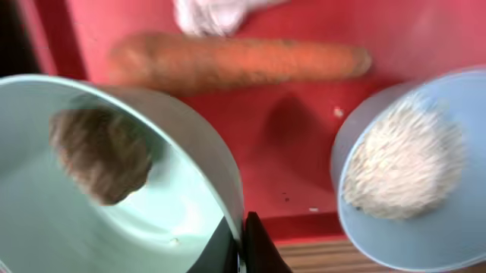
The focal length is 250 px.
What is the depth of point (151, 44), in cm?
11.8
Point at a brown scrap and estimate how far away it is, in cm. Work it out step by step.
Location: (99, 155)
Opposite edges: (74, 109), (131, 193)
Size in pixels = √((131 − 74)² + (193 − 109)²) = 102 px
Real size ≈ 4.4 cm
Depth = focal length × real size ÷ size in pixels = 250 × 4.4 ÷ 102 = 10.8 cm
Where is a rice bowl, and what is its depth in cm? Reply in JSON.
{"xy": [411, 174], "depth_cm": 16.4}
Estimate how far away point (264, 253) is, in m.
0.063
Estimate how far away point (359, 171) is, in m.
0.161
